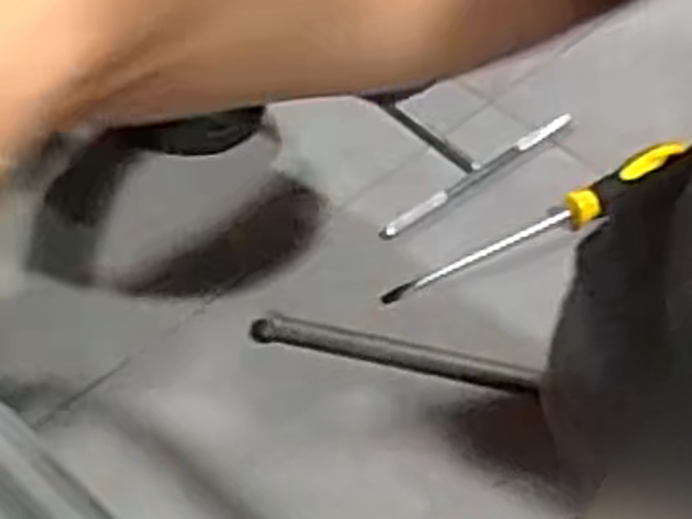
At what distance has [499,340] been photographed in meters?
0.761

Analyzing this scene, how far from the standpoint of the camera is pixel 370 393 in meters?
0.741

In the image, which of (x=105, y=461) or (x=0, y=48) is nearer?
(x=0, y=48)

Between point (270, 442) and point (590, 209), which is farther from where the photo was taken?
point (590, 209)

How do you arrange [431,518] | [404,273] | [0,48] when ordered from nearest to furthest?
[0,48] < [431,518] < [404,273]

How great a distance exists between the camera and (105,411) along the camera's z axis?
729 millimetres

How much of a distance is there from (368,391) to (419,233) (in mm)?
135

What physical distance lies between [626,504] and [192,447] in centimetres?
42.9

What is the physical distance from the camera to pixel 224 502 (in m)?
0.690

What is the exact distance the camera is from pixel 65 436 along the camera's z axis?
0.716 metres

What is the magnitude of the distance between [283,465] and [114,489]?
9.7 centimetres

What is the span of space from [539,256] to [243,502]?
264 mm

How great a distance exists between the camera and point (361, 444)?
0.717 metres

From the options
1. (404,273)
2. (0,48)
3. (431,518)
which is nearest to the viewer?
(0,48)

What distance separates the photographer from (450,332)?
0.768 meters

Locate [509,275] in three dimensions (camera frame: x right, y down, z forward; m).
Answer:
(0.110, 0.011, 0.800)

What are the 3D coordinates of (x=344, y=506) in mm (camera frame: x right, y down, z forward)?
(-1, 142, 691)

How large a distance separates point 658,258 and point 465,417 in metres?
0.450

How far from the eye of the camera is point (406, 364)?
754mm

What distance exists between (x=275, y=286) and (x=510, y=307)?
155 mm

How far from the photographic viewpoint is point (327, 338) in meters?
0.767

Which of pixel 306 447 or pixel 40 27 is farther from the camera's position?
pixel 306 447

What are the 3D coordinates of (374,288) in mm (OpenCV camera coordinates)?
(19, 19, 790)
